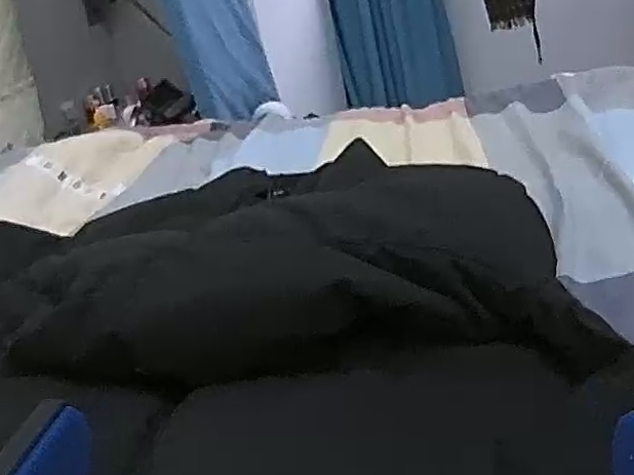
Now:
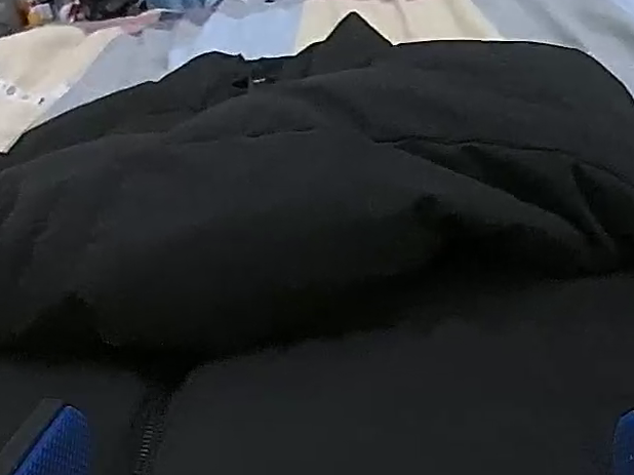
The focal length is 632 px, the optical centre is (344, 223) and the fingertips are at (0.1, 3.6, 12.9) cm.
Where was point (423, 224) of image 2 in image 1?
[341, 299]
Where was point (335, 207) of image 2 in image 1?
[288, 286]
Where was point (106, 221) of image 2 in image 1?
[142, 288]
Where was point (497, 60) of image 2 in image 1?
[436, 184]
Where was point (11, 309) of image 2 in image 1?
[71, 343]
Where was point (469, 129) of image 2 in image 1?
[388, 236]
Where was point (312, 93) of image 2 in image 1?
[295, 208]
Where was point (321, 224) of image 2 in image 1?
[278, 297]
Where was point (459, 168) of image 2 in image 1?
[375, 263]
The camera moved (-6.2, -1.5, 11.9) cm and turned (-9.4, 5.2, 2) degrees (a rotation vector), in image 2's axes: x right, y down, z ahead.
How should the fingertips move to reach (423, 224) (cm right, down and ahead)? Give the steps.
Same point in image 1: (341, 299)
Lens distortion: small
Corrected for the turn = (341, 299) rotated by (9.4, -5.2, -2) degrees = (284, 196)
Disparity in x = 284 - 423 = -139 px
Pixels from centre = 284 - 344 = -60 px
Depth = (focal length × move right - pixels from centre × move ahead) / disparity = (632 × (-6.2) - (-60) × 11.9) / (-139) = (-3918.4 - (-714)) / (-139) = -3204.4 / (-139) = 23.1 cm
Right of the camera = (x - centre x) × depth / focal length = (423 - 344) × 23.1 / 632 = 2.9 cm
Down from the camera = (y - centre y) × depth / focal length = (224 - 223) × 23.1 / 632 = 0.0 cm
Offset = (right, down, depth) - fingertips = (2.9, 0.0, 23.1) - (0.1, 3.6, 12.9) = (2.8, -3.6, 10.2) cm
Is that point where the fingertips would close? no
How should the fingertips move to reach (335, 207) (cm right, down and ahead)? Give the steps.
Same point in image 1: (288, 286)
Lens distortion: small
Corrected for the turn = (288, 286) rotated by (9.4, -5.2, -2) degrees = (230, 185)
Disparity in x = 230 - 335 = -105 px
Pixels from centre = 230 - 344 = -114 px
Depth = (focal length × move right - pixels from centre × move ahead) / disparity = (632 × (-6.2) - (-114) × 11.9) / (-105) = (-3918.4 - (-1356.6)) / (-105) = -2561.8 / (-105) = 24.4 cm
Right of the camera = (x - centre x) × depth / focal length = (335 - 344) × 24.4 / 632 = -0.3 cm
Down from the camera = (y - centre y) × depth / focal length = (207 - 223) × 24.4 / 632 = -0.6 cm
Offset = (right, down, depth) - fingertips = (-0.3, -0.6, 24.4) - (0.1, 3.6, 12.9) = (-0.4, -4.2, 11.5) cm
Is that point where the fingertips would close? no
